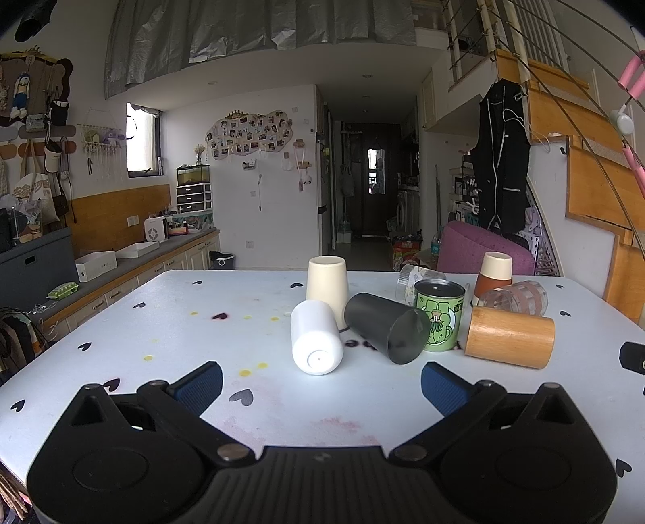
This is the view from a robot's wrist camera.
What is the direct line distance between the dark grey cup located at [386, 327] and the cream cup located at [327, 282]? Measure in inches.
4.6

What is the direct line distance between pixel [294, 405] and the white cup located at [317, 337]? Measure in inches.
3.0

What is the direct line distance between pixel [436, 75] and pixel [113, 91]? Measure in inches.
96.3

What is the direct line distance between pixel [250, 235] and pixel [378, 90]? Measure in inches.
75.8

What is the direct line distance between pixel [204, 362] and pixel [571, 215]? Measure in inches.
36.6

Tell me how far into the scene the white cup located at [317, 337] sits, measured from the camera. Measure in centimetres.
32.1

